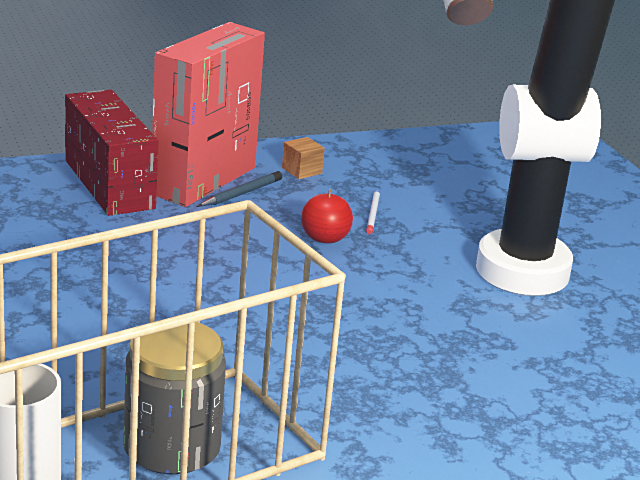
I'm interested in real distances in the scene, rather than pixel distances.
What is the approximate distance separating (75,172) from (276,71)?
2.376 meters

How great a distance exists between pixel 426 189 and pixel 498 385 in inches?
17.80

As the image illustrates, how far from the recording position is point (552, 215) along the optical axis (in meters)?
1.554

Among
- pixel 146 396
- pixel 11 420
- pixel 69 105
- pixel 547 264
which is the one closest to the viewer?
pixel 11 420

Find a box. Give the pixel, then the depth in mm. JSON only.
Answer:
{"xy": [206, 111], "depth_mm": 1668}

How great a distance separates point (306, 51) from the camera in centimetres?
425.5

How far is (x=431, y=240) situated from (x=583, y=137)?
259 mm

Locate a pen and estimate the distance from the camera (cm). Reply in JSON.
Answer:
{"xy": [373, 213], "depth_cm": 171.0}

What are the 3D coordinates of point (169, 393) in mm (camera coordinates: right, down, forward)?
(-129, 132, 1185)

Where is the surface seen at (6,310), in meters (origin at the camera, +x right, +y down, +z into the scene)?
(-0.330, 0.074, 1.452)

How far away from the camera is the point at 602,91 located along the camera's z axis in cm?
417.3

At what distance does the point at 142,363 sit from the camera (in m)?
1.187

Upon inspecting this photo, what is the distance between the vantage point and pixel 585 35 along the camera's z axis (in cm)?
141.9

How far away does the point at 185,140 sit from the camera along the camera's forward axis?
5.435 feet

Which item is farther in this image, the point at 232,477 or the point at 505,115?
the point at 505,115

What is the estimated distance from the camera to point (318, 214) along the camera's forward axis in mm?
1613

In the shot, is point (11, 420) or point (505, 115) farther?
point (505, 115)

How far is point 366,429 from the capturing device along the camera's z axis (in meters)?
1.320

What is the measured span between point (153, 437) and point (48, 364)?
20.8 cm
